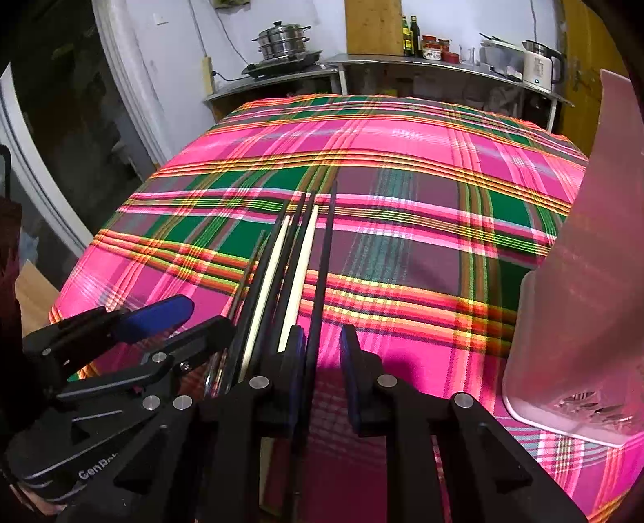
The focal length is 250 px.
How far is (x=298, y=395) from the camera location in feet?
0.250

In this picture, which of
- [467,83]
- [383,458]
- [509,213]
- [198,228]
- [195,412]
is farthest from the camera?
[467,83]

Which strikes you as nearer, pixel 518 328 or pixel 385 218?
pixel 518 328

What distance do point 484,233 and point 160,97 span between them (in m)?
1.329

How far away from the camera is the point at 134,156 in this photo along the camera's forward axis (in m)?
1.430

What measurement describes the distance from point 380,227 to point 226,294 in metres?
0.113

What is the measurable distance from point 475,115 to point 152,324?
49.2cm

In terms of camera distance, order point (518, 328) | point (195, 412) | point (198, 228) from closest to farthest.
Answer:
point (195, 412)
point (518, 328)
point (198, 228)

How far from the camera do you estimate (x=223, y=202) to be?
0.227 metres

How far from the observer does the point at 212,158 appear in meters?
0.309

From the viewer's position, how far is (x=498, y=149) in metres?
0.227

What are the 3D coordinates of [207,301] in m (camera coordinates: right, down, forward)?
(-0.077, 0.027, 0.155)

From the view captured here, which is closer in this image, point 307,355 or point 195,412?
point 195,412

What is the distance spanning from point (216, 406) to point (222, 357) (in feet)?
0.222

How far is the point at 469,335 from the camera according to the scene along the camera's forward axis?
111 mm

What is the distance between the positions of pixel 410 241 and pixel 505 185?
130 millimetres

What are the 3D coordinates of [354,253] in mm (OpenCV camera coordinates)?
(20, -5, 158)

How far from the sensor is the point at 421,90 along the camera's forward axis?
1.052 m

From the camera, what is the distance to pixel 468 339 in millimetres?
110

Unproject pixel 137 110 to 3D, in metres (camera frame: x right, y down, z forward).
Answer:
(-0.891, -0.747, 0.807)

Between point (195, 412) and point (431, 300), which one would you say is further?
point (431, 300)

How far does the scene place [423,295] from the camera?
0.131 metres

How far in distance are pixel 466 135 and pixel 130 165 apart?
2.866 m
